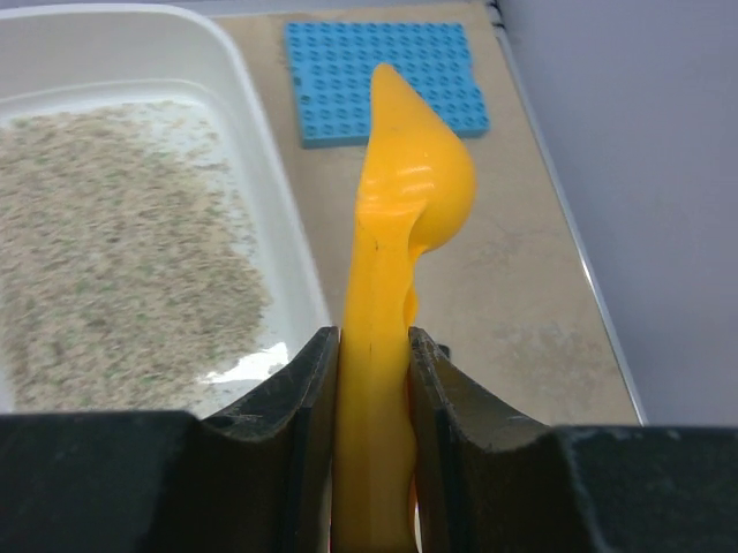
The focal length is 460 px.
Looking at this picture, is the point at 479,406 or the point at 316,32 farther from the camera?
the point at 316,32

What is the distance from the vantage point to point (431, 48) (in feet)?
1.542

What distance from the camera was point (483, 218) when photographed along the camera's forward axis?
456mm

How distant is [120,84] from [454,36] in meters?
0.332

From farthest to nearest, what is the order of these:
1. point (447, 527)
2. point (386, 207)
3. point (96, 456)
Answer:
1. point (386, 207)
2. point (447, 527)
3. point (96, 456)

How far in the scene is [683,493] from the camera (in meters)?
0.031

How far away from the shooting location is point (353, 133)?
426mm

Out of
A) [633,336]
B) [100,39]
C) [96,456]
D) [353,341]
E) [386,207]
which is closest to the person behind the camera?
[96,456]

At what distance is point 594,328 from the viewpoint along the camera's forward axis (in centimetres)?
45.6

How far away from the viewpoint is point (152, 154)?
0.391 meters

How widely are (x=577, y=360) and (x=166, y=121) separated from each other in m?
0.444

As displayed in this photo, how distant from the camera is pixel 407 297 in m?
0.146

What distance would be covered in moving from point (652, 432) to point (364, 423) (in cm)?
9.5

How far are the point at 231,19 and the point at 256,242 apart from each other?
0.238m

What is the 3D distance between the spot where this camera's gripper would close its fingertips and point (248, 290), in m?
0.256

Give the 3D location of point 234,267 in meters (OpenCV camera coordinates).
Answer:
(-0.122, -0.013, 0.384)

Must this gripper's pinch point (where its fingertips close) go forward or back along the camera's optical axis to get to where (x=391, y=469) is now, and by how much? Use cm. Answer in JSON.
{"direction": "back", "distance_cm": 3.3}

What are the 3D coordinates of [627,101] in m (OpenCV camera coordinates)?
(0.235, -0.171, 0.422)

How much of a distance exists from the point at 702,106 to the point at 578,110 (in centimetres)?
13.4

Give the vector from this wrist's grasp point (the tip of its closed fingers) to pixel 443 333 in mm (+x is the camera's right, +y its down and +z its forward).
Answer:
(61, 28, 268)

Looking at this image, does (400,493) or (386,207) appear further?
(386,207)

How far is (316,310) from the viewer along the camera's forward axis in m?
0.317

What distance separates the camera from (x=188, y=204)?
38.8 cm

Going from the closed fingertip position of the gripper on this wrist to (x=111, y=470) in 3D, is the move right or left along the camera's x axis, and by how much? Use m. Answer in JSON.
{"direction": "left", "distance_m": 0.018}

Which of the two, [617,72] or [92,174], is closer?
[92,174]

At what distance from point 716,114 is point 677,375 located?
23.3 centimetres

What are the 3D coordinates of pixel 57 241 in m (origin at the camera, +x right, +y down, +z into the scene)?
(-0.254, -0.033, 0.355)
